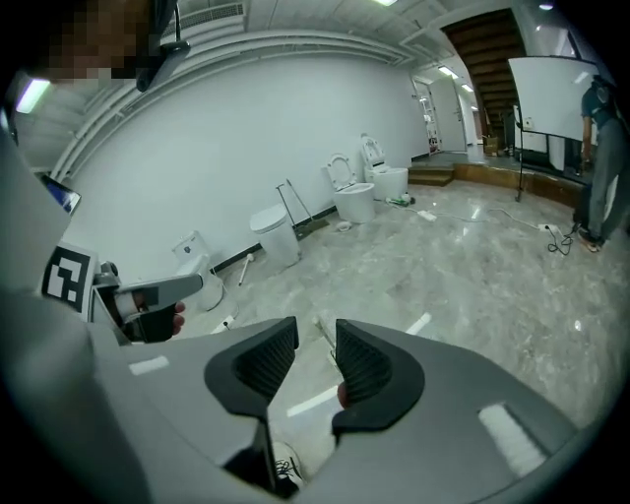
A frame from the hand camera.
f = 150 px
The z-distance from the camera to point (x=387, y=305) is 35.9 centimetres.
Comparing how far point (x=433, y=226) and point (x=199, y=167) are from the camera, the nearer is point (x=433, y=226).
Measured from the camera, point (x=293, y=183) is 102.4 centimetres away.
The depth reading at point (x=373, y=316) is 35.4 centimetres.
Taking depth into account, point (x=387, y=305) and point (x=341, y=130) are 128.5 centimetres apart.
